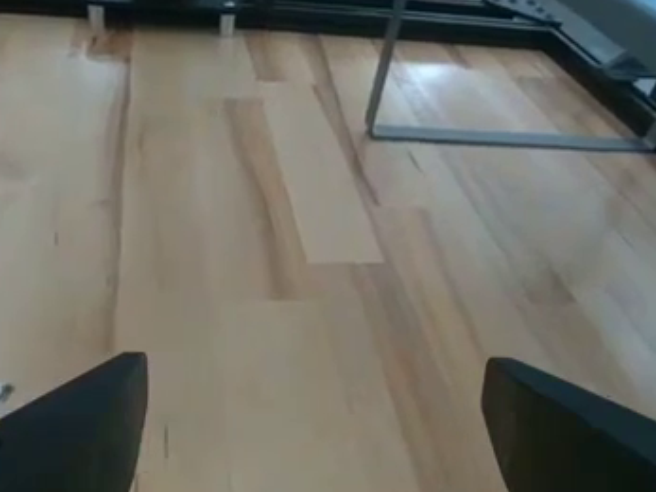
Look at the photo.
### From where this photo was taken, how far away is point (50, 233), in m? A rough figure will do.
0.29 m

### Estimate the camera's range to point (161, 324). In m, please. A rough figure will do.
0.26 m

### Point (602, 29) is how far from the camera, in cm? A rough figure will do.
21 cm

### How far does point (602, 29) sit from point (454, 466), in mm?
161 mm

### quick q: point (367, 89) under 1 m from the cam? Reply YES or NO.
YES

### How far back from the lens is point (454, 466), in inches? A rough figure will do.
9 in

